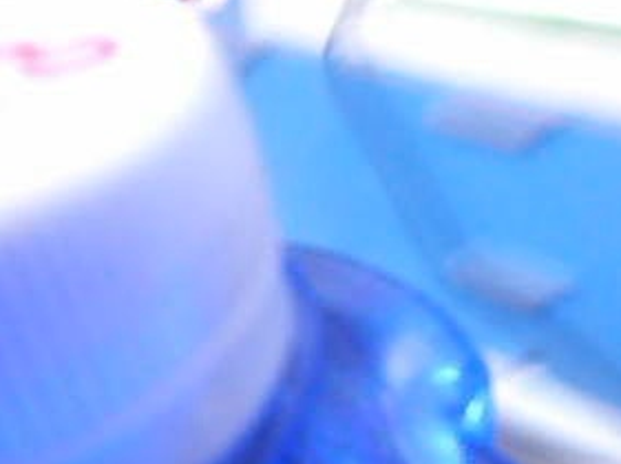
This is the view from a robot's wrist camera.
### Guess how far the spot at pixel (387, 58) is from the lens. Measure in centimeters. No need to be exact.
Approximately 32 cm

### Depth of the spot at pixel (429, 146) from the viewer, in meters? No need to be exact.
Approximately 0.32 m

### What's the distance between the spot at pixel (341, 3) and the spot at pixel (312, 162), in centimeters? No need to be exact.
Approximately 6 cm

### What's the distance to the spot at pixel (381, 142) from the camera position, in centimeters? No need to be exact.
Approximately 34 cm

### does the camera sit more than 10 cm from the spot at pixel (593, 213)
Yes

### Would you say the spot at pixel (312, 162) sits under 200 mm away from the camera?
No

